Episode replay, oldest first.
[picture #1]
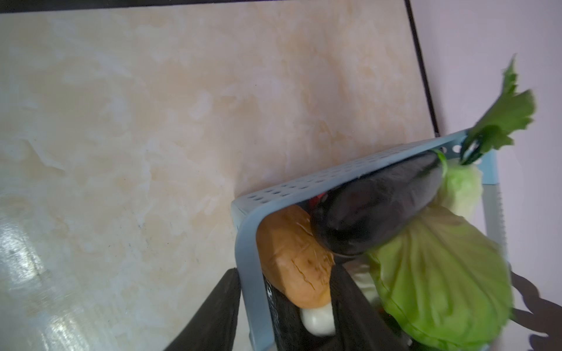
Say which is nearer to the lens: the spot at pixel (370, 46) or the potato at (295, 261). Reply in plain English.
Of the spot at pixel (370, 46) and the potato at (295, 261), the shallower in depth is the potato at (295, 261).
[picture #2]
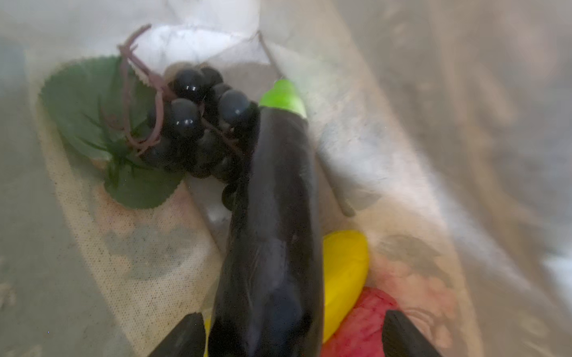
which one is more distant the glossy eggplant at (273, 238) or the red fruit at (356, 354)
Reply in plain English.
Given the glossy eggplant at (273, 238) and the red fruit at (356, 354), the farther one from the lens is the red fruit.
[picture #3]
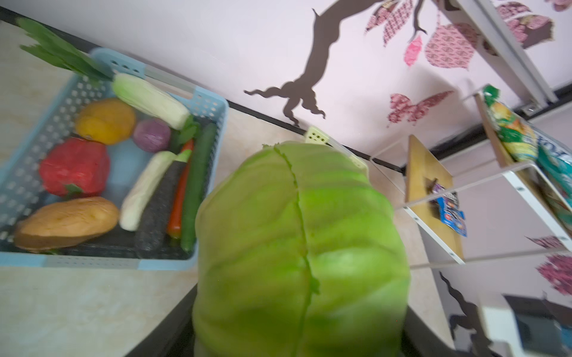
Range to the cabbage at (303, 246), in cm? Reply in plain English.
Looking through the camera, the cabbage at (303, 246) is about 5.5 cm away.
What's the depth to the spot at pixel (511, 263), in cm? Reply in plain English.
The distance between the camera and the spot at pixel (511, 263) comes out to 56.6 cm.
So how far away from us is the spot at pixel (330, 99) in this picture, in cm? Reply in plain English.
In camera coordinates, the spot at pixel (330, 99) has a depth of 56.8 cm.
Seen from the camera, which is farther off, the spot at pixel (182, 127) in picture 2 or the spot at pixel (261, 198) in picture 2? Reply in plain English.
Between the spot at pixel (182, 127) in picture 2 and the spot at pixel (261, 198) in picture 2, the one lying at greater depth is the spot at pixel (182, 127) in picture 2.
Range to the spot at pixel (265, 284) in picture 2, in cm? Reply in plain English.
Along the camera's viewing axis, the spot at pixel (265, 284) in picture 2 is 9.2 cm out.
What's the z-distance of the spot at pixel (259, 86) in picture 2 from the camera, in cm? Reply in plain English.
The distance between the camera and the spot at pixel (259, 86) in picture 2 comes out to 19.0 cm.
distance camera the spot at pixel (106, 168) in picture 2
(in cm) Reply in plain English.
The depth at the spot at pixel (106, 168) in picture 2 is 13.5 cm.
